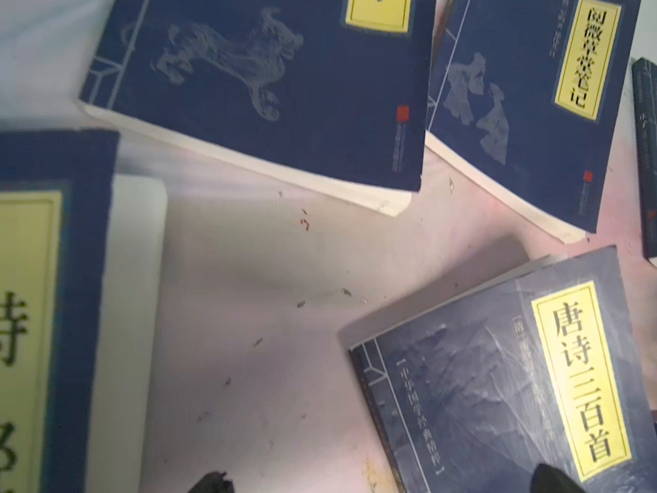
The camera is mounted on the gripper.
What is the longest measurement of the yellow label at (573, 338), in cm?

9.1 cm

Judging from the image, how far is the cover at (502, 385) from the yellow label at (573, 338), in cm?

4.3 cm

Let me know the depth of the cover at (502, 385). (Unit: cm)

17.1 cm

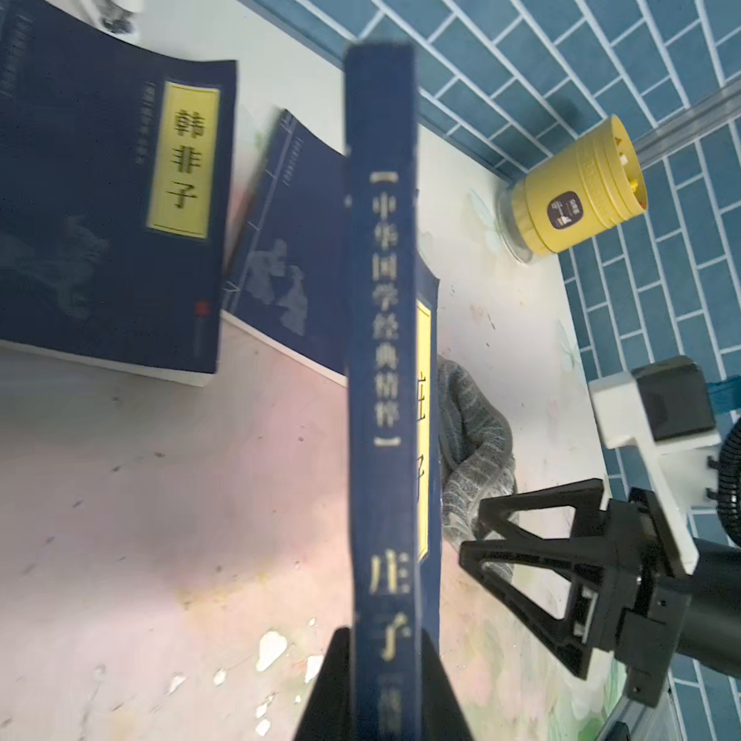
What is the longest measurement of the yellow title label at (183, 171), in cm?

8.8 cm

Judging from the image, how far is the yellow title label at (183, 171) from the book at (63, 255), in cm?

8.0 cm

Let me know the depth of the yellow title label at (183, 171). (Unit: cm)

24.3 cm

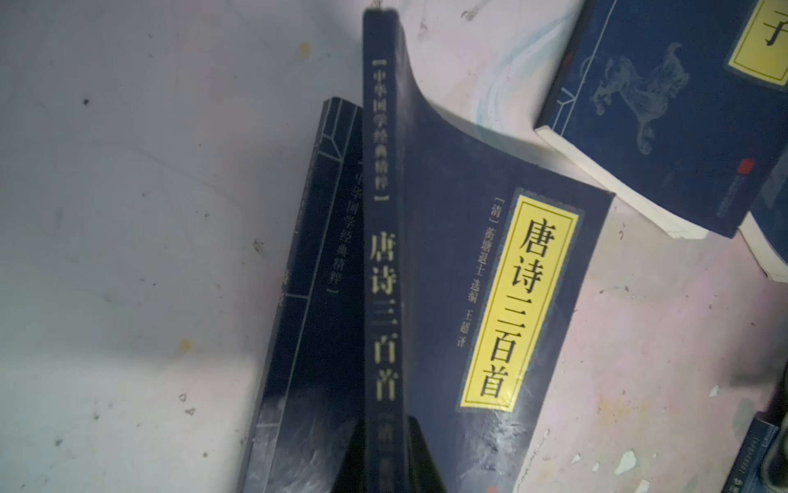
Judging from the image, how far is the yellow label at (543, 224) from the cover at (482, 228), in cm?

2.6 cm

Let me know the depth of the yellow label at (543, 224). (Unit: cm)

11.4 cm

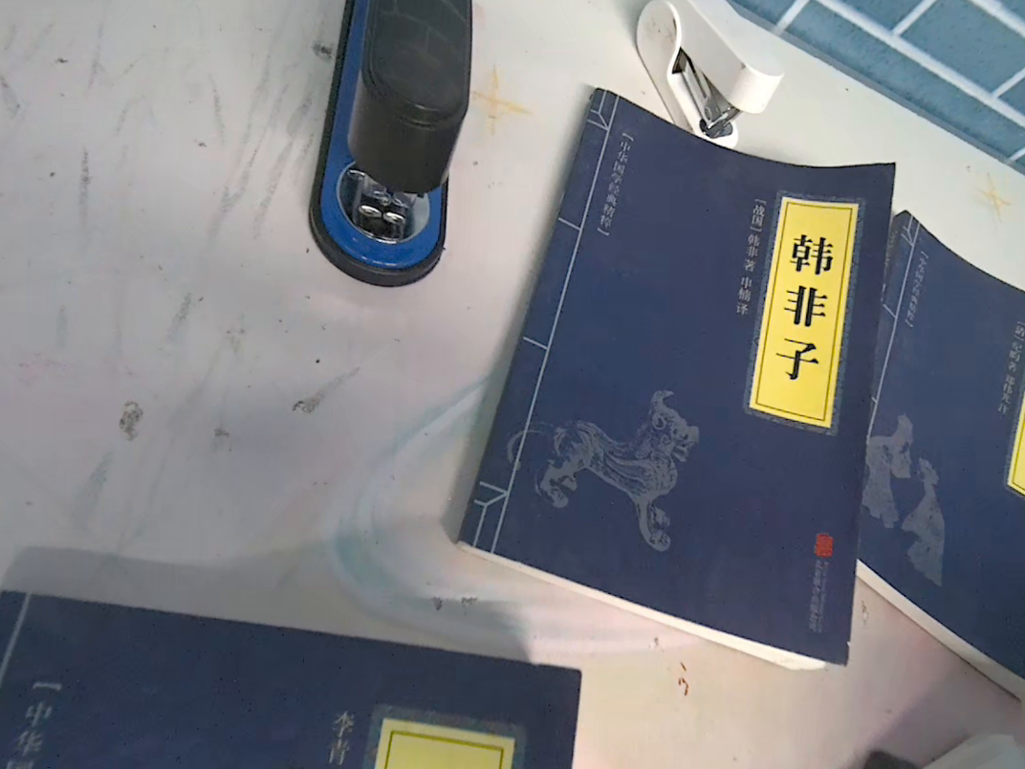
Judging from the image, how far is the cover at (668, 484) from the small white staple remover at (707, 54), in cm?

16.7 cm

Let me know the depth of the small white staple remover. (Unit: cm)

26.1 cm

